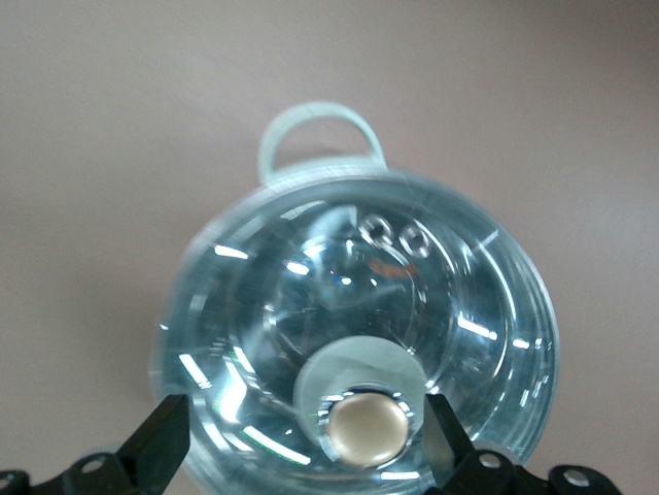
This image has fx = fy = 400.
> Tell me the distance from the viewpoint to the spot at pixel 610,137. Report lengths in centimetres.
Depth: 36.4 cm.
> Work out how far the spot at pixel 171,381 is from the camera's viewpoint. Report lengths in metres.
Looks like 0.248 m.
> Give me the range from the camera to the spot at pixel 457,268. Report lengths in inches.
The camera is 11.8 in from the spot at pixel 457,268.
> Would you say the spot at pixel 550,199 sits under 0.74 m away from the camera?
Yes.
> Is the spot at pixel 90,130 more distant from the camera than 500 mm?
No.
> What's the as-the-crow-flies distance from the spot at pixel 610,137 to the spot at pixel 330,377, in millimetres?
Around 345 mm, point to point.
